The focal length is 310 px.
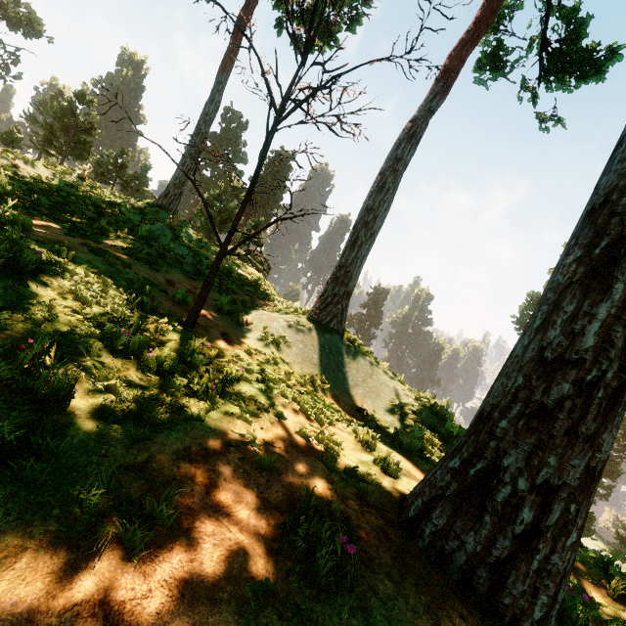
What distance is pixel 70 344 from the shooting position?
3801mm

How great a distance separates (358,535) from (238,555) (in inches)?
48.7

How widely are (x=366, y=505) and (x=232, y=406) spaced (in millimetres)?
2102

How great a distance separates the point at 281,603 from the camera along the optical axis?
2246 millimetres

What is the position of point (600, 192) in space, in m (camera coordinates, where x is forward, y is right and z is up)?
(3.35, 3.07, 1.29)

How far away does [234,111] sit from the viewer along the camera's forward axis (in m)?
64.1

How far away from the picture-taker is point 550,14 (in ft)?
35.7

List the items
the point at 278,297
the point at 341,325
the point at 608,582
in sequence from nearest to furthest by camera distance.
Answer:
the point at 608,582, the point at 341,325, the point at 278,297

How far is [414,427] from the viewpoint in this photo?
592 centimetres

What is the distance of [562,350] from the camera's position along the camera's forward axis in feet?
9.81

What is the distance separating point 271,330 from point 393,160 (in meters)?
6.02

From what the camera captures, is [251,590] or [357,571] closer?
[251,590]

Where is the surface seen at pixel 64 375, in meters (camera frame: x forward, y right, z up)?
(2.95, -2.35, -0.59)

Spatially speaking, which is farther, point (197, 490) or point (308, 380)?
point (308, 380)

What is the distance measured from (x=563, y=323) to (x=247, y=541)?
11.6ft

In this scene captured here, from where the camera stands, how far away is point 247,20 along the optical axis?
16.4 meters

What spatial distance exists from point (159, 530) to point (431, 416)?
627cm

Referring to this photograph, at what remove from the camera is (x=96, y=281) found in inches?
215

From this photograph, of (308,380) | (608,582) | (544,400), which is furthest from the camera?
(308,380)

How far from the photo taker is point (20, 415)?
8.85ft

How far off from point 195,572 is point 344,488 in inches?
78.0

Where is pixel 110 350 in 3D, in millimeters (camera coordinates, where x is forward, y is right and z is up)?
(4207, -2728, -506)

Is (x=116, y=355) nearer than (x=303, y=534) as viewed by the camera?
No
